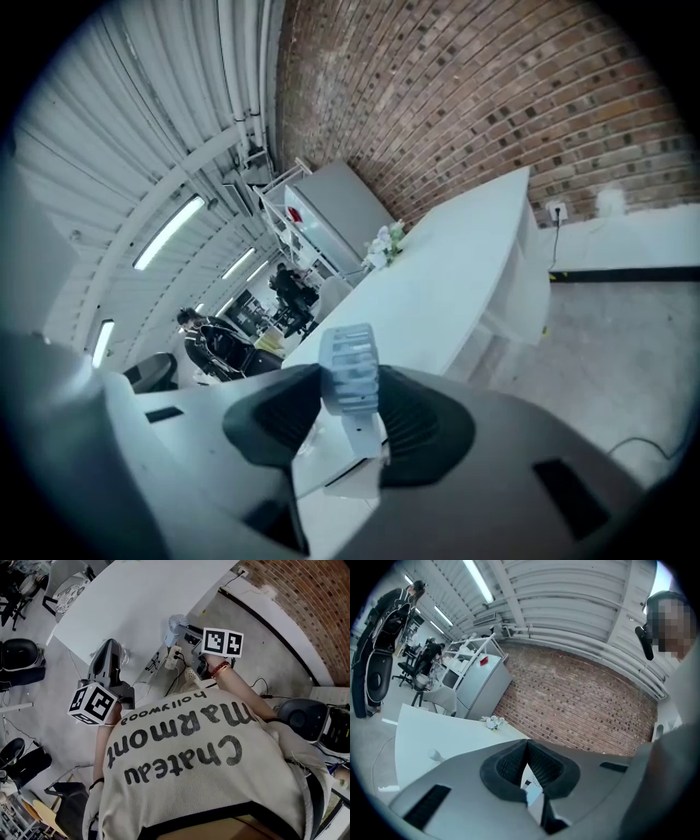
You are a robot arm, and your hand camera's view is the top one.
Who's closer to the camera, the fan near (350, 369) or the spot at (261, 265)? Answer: Looks like the fan near (350, 369).
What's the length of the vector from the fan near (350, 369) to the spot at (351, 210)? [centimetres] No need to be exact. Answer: I'd say 131 cm.
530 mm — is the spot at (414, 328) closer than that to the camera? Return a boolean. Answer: true
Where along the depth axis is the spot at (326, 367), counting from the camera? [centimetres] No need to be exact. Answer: 10 cm, roughly.
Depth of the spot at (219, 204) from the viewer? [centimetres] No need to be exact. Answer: Estimated at 233 cm.
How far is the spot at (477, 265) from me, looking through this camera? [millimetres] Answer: Somewhere near 315 mm.
